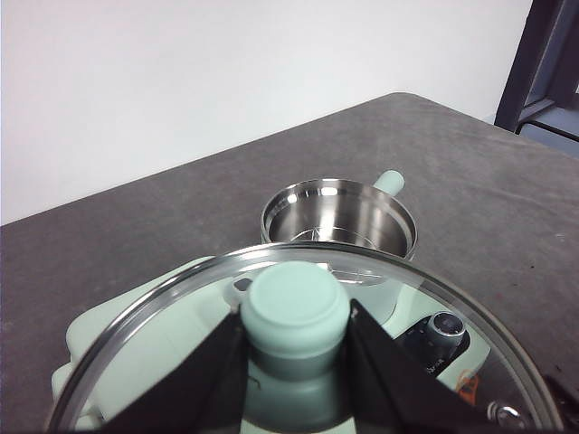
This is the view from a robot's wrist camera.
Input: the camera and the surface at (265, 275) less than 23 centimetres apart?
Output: Yes.
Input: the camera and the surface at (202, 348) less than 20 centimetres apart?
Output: Yes.
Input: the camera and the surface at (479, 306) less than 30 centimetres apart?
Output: Yes.
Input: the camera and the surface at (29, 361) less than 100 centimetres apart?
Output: Yes.
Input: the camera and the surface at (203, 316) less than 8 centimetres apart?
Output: No.
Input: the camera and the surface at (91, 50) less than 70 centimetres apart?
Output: Yes.
